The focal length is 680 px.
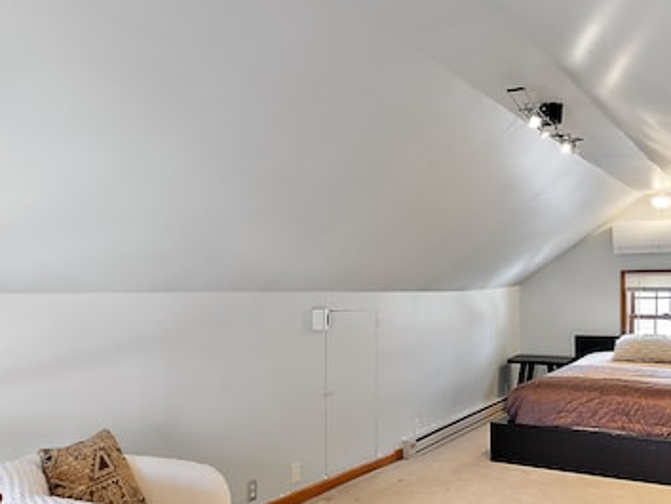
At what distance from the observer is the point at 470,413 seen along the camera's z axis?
21.1 feet

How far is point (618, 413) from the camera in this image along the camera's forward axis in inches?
188

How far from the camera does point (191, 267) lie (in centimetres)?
332

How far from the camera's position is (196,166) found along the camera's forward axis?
268 cm

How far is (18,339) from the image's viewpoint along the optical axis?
2.87 m

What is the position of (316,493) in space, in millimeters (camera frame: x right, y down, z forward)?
(-120, 1554, 4326)

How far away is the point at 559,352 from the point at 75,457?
605cm

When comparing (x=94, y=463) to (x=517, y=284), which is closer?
(x=94, y=463)

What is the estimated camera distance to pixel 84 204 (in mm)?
2554

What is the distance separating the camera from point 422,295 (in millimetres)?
5719

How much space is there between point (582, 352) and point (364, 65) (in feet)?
18.1

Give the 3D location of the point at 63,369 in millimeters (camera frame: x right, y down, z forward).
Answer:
(-1176, 516, 3011)

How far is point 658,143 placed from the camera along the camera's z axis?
357 centimetres

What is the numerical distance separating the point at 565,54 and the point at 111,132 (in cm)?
157

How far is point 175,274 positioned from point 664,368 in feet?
14.5

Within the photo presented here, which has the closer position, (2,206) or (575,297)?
(2,206)

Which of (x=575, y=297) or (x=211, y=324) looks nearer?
(x=211, y=324)

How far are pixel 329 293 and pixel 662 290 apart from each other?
424cm

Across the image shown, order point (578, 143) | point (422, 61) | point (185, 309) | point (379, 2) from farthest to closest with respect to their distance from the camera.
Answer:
point (578, 143), point (185, 309), point (422, 61), point (379, 2)

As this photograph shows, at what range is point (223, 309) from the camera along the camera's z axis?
376cm

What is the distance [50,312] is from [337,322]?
204cm

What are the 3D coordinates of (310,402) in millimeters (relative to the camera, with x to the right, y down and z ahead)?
(-155, 966, 4351)

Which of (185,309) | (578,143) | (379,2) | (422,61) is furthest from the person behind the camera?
(578,143)
